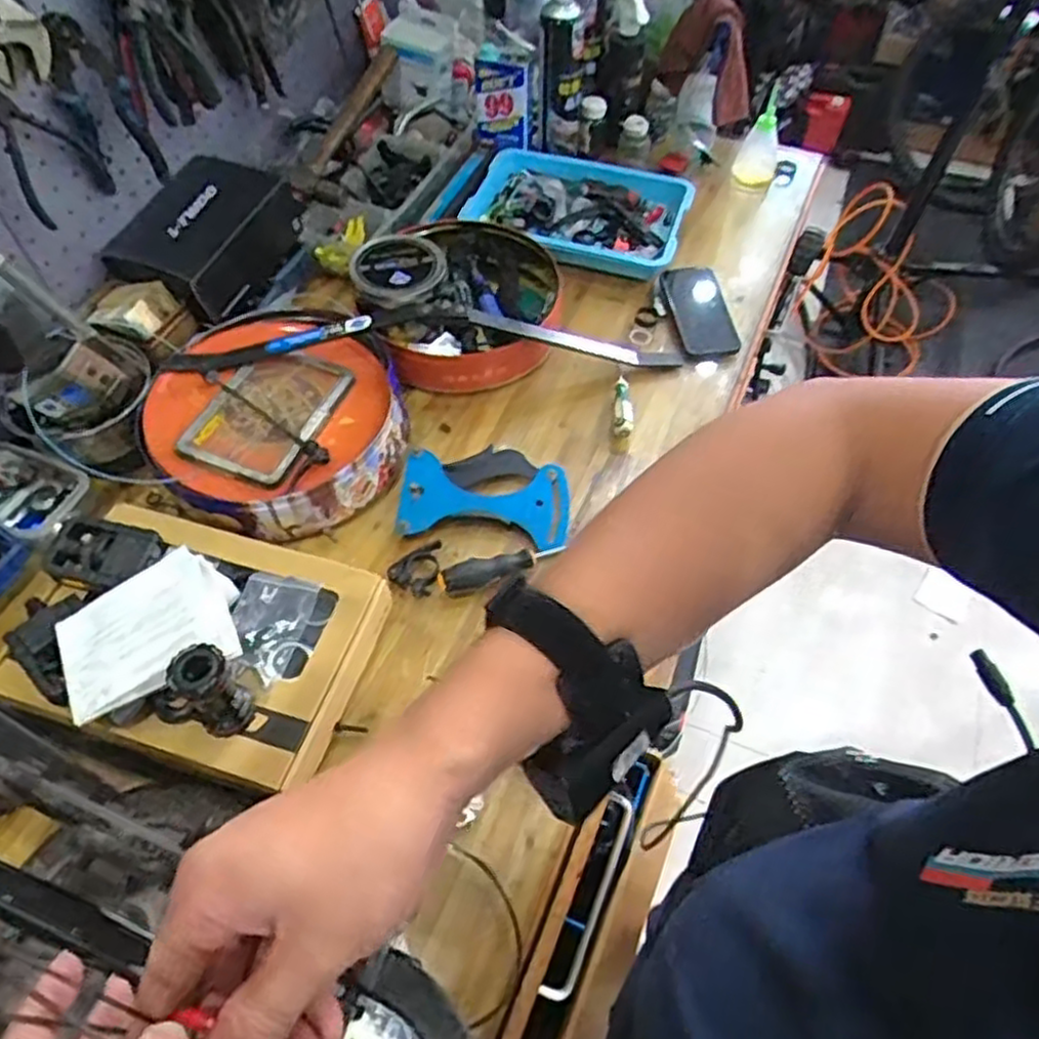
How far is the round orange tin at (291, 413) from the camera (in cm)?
87.4
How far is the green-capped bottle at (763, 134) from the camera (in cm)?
120.0
